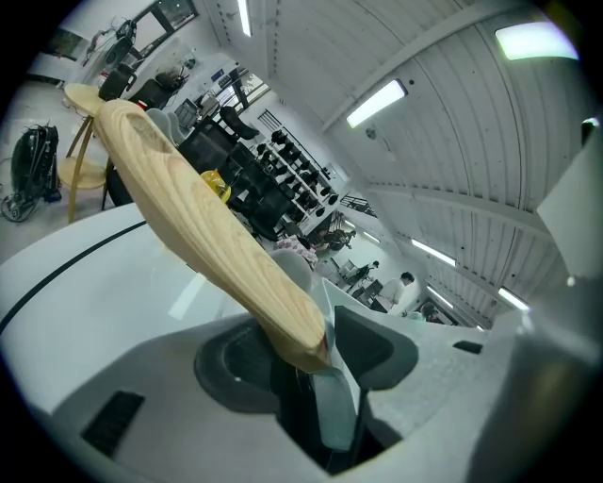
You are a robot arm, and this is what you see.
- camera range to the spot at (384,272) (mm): 4202
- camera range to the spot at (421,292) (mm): 3708
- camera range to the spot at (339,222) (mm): 5836
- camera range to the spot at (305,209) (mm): 2984
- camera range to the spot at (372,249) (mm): 4676
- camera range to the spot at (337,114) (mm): 1981
